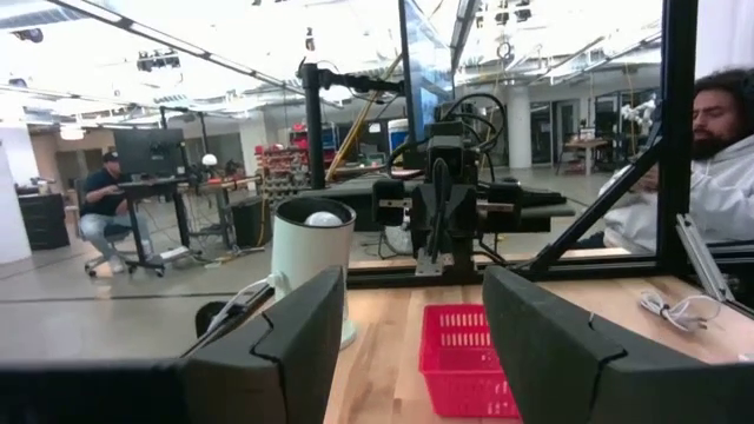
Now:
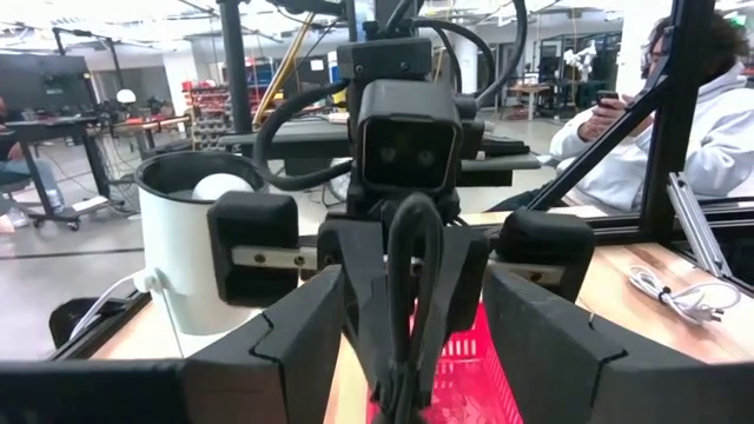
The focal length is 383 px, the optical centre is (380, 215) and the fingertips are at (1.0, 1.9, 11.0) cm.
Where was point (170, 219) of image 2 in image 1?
[295, 240]
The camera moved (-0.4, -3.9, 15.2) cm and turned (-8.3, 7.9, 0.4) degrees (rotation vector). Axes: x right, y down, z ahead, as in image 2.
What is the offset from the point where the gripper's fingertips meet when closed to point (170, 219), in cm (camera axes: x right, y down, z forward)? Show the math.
Same point in image 1: (295, 240)
Lens distortion: small
With the camera's turn undone = (295, 240) rotated by (8.3, -7.9, -0.4) degrees = (237, 185)
Disparity in x = 237 - 170 = 67 px
Pixels from centre = 237 - 380 = -143 px
Depth = (focal length * move right - pixels from centre * move ahead) / disparity = (383 * (-0.4) - (-143) * 15.2) / 67 = (-153.2 - (-2173.6)) / 67 = 2020.4 / 67 = 30.2 cm
Right of the camera ~ -16.8 cm
Down from the camera ~ 0.3 cm
From the fingertips = (right, down, depth) - fingertips = (-16.8, 0.3, 30.2) - (1.0, 1.9, 11.0) = (-17.8, -1.6, 19.2) cm
Between the fingers? no
